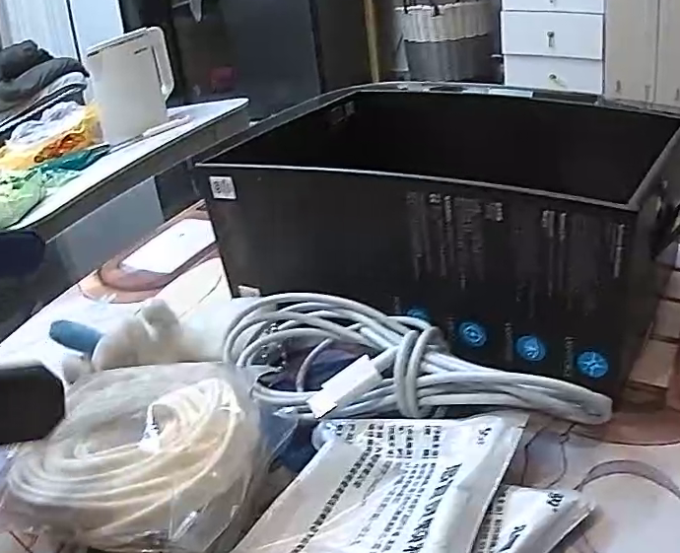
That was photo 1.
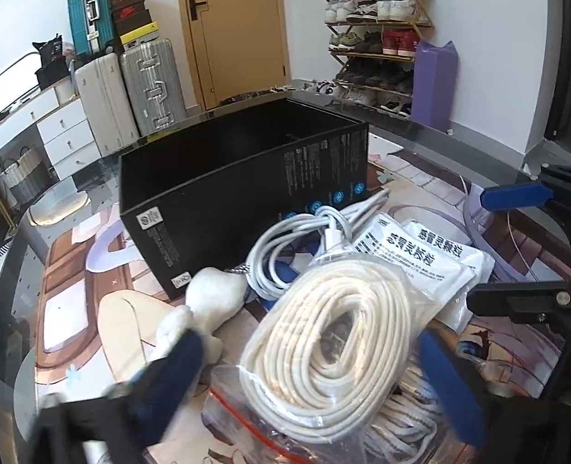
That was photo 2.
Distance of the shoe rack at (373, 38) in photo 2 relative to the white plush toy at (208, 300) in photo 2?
~179 centimetres
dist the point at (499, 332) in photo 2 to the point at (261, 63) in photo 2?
~270 centimetres
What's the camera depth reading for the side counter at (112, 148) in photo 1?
~116 centimetres
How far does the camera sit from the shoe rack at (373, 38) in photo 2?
~135 centimetres
